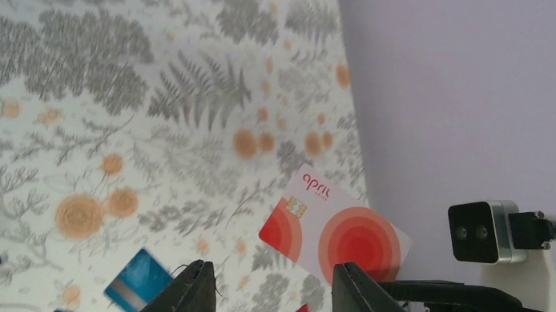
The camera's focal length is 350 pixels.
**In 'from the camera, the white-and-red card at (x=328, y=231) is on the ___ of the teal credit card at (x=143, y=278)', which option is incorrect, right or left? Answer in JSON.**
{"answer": "left"}

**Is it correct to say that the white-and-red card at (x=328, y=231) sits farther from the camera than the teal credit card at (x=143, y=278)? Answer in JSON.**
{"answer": "no"}

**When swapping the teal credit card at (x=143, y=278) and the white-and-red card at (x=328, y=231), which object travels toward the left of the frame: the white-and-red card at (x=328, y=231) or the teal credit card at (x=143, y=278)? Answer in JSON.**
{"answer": "the white-and-red card"}

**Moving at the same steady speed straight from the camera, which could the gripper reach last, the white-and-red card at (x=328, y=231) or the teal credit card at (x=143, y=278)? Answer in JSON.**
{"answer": "the teal credit card"}

